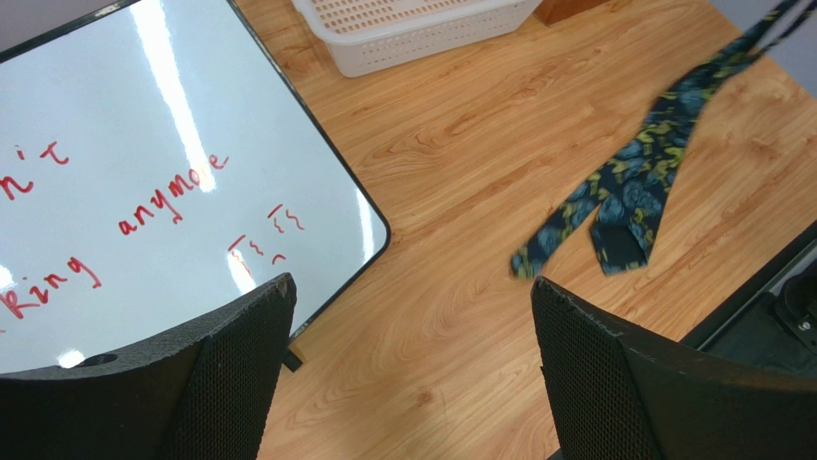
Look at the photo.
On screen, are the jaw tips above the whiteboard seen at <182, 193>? no
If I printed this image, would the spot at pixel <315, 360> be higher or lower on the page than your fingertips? lower
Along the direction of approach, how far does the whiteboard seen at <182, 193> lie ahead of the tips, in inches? about 6.3 in
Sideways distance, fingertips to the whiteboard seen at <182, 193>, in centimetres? 19.1 cm left
